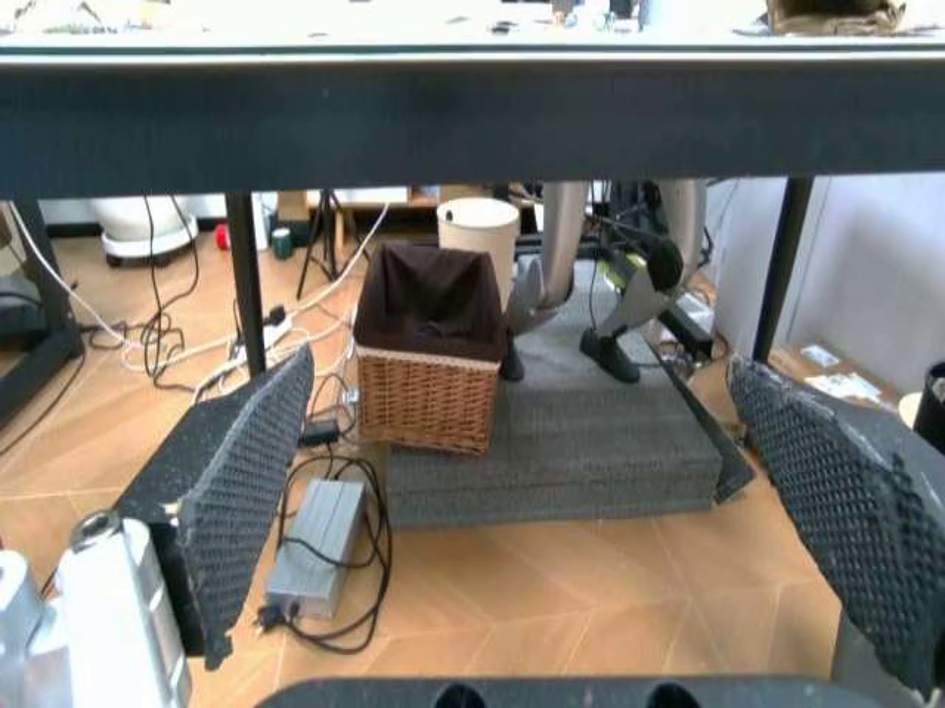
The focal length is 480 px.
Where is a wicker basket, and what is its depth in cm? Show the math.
Pixel: (431, 366)
Opposite edges: (360, 393), (493, 409)
Size in pixels = √((493 - 360)² + (409 - 393)²) = 134 px
Actual size ≈ 29.0 cm
Depth = focal length · actual size / size in pixels = 480 · 29.0 / 134 = 103.9 cm
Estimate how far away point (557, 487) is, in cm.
107.3
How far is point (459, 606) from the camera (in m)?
0.939
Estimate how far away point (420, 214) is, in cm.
240.2
